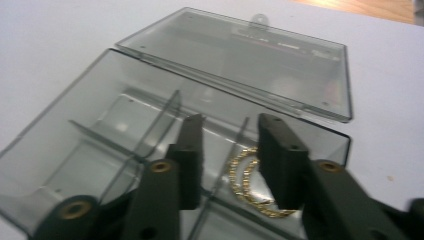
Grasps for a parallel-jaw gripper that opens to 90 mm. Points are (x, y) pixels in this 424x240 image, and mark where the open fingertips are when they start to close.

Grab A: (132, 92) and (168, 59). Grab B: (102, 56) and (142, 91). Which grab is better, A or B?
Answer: A

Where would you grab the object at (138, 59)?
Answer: [[127, 89], [168, 60]]

